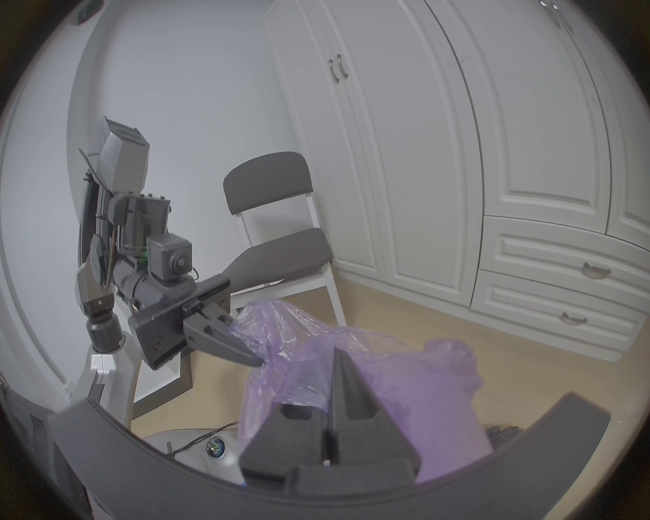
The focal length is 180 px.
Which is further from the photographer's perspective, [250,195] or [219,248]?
[219,248]

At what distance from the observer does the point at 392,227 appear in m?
0.678

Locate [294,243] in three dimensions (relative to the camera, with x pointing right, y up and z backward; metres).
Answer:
(-0.106, 0.061, -0.621)

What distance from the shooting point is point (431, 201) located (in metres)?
0.507

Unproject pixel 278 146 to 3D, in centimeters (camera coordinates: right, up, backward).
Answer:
(-27.4, 67.8, -90.8)

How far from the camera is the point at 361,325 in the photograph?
0.759 meters

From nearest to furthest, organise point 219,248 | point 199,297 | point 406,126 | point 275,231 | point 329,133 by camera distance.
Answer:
point 199,297, point 406,126, point 329,133, point 219,248, point 275,231

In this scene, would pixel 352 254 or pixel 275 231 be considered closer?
pixel 352 254

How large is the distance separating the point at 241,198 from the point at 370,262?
0.679m

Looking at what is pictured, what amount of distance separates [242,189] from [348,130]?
504 millimetres

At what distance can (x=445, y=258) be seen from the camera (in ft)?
1.825

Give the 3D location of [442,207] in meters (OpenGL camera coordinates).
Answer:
(0.382, 0.171, -0.485)

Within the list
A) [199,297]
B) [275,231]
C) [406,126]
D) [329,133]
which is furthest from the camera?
[275,231]

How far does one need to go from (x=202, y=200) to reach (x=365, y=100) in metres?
0.903

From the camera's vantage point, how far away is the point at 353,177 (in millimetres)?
699

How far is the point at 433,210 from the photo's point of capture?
51.4cm

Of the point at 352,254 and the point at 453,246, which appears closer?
the point at 453,246

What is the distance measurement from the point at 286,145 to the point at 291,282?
0.882 metres

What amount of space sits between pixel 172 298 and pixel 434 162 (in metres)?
0.653

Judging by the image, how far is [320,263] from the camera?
0.443m

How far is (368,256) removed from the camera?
2.843 ft

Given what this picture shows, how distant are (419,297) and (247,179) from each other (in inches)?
36.52

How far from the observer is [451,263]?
54.6 cm
